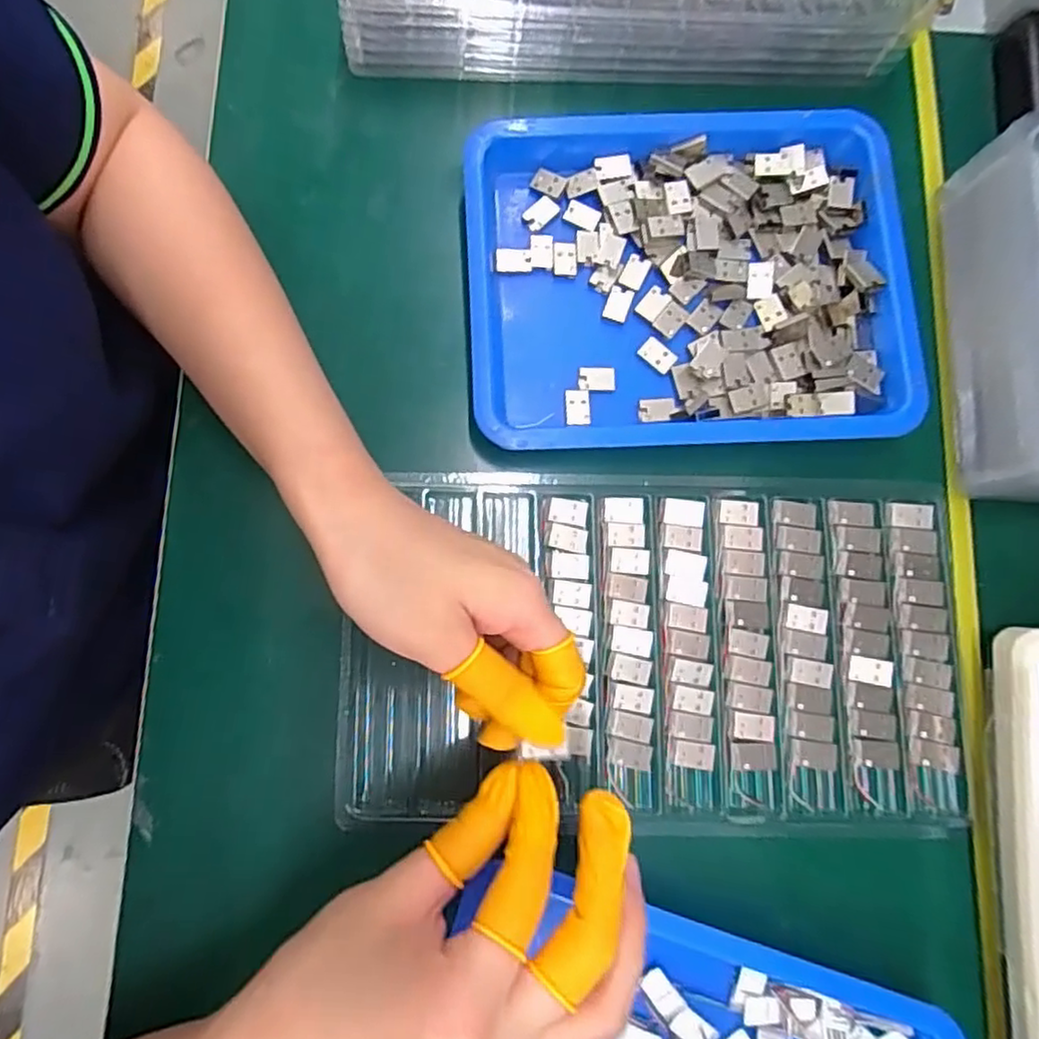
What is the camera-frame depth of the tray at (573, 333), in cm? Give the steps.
Edges: (467, 287), (914, 290)
True span across the view ≈ 22.6 cm
Span in the image = √((914 - 467)² + (290 - 287)²) = 447 px
Focal length ≈ 670 px
Depth = focal length · true span / span in the image = 670 · 22.6 / 447 = 33.9 cm
